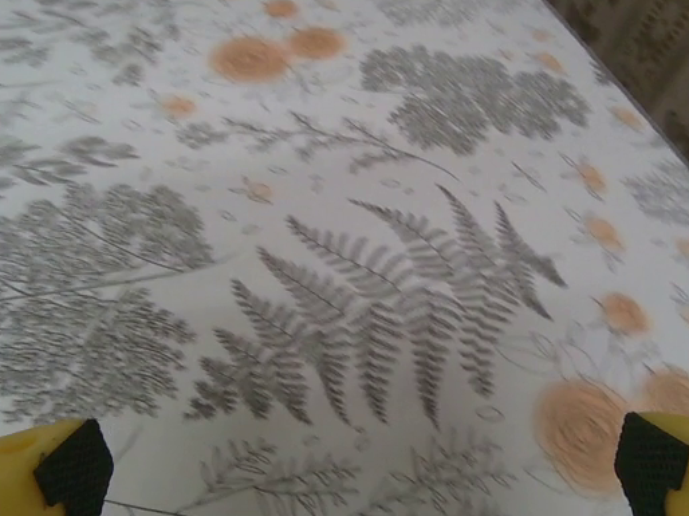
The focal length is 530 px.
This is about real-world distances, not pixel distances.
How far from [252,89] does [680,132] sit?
0.951 ft

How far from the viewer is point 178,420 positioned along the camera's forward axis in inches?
6.73

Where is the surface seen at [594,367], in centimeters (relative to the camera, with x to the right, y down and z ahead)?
(9.6, 4.2, 19.8)

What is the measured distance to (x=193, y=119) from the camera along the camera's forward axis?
249 millimetres

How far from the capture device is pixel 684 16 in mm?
331

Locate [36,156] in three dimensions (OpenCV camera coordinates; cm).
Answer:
(-13.2, -4.4, 22.5)

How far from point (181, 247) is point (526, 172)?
165 mm

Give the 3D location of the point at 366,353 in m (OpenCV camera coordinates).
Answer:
(0.008, 0.034, 0.192)

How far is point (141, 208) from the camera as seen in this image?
216mm

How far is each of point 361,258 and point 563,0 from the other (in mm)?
360

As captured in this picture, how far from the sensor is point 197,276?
0.660 ft

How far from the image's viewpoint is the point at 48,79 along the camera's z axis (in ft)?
0.83

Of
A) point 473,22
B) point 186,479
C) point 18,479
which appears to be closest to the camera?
point 18,479

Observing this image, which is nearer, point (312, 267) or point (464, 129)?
point (312, 267)

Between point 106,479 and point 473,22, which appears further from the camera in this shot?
point 473,22

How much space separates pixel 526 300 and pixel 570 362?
2.9 centimetres

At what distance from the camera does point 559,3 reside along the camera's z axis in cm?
43.8

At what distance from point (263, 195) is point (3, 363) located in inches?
4.43

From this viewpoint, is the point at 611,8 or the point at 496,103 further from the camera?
the point at 611,8

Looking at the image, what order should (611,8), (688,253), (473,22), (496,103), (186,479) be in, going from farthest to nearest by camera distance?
1. (611,8)
2. (473,22)
3. (496,103)
4. (688,253)
5. (186,479)

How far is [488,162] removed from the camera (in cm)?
25.6

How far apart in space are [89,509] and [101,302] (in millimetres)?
113

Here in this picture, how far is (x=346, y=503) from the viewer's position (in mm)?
163
